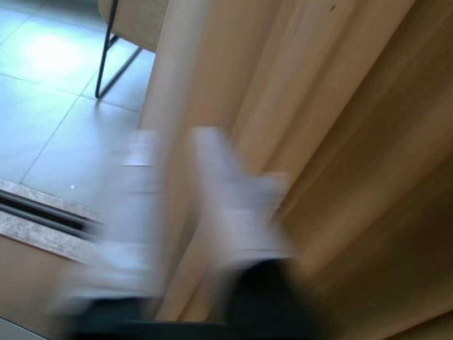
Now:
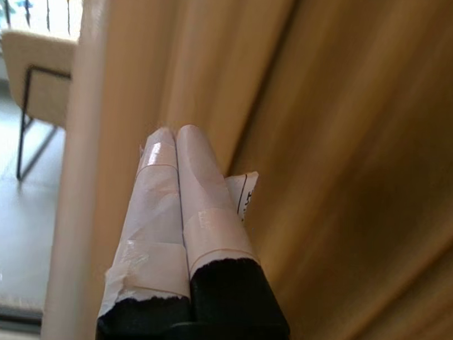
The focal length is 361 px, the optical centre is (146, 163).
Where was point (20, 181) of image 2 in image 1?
[98, 100]
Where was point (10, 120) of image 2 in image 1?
[95, 38]
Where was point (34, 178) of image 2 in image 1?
[111, 98]
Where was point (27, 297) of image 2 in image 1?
[94, 210]
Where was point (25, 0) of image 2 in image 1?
out of view
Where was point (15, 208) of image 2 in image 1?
[91, 125]
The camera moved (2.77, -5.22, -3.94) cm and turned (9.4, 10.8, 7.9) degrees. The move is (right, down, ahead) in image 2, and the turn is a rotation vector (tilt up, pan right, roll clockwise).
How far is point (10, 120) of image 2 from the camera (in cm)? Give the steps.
In image 1: (95, 38)
Lens distortion: small
With the camera's turn undone = (95, 38) rotated by (-9.4, -10.8, -7.9) degrees = (13, 110)
Shift in y = 110 − 120 = -10 px
Pixels from centre = 110 − 163 = -53 px
Depth = (focal length × move down − pixels from centre × move ahead) ÷ shift = (361 × (-5.22) − (-53) × (-3.94)) ÷ (-10) = (-1884.42 − 208.82) ÷ (-10) = -2093.24 ÷ (-10) = 209.3 cm
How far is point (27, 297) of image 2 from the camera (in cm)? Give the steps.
In image 1: (94, 210)
Lens distortion: small
With the camera's turn undone = (94, 210) rotated by (-9.4, -10.8, -7.9) degrees = (30, 288)
Shift in y = 288 − 297 = -9 px, too small to triangulate
Depth ≈ 132.2 cm
